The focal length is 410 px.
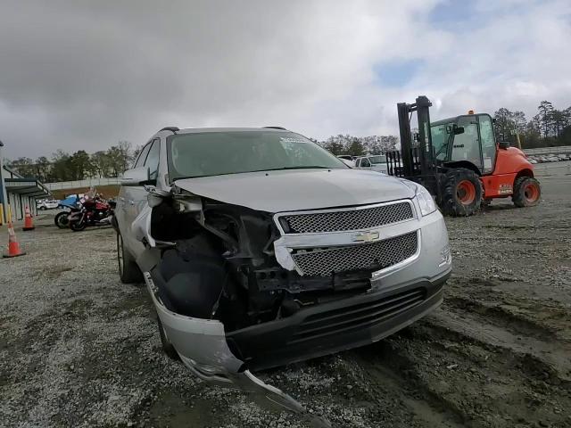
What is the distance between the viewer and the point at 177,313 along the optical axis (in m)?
2.31

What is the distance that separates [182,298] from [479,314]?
2537 millimetres

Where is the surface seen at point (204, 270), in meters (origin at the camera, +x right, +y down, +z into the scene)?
(-0.49, 0.34, 2.51)

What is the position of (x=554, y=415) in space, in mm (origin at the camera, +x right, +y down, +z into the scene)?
(1373, 1031, 2102)

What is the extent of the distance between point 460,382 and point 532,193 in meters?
10.7

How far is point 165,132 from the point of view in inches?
166

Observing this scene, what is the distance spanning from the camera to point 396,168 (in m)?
11.7

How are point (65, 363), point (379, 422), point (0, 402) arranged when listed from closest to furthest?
1. point (379, 422)
2. point (0, 402)
3. point (65, 363)

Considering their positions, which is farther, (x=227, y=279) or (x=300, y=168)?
(x=300, y=168)

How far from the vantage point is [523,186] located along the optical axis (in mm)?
11141

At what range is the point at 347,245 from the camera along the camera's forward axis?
234cm

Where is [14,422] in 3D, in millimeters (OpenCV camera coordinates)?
(-1619, 1246, 2463)

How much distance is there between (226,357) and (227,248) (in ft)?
2.32

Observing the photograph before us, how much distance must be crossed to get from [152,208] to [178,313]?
2.61ft

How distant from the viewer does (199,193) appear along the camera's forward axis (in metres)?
2.65

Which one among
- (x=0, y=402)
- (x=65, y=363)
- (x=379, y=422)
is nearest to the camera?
(x=379, y=422)

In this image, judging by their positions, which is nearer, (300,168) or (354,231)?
(354,231)

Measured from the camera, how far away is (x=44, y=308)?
475 cm

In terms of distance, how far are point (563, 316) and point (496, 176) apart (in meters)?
8.66

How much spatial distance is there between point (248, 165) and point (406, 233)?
1.61m

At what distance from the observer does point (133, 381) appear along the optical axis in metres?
2.84

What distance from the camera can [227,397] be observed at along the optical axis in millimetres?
2564
